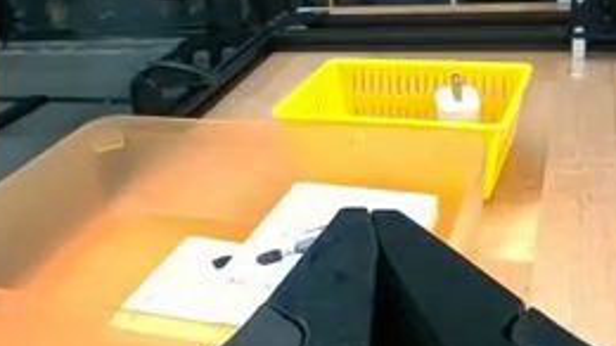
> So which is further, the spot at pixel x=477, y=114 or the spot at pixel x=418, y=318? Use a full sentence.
Between the spot at pixel x=477, y=114 and the spot at pixel x=418, y=318, the greater distance from the camera belongs to the spot at pixel x=477, y=114.
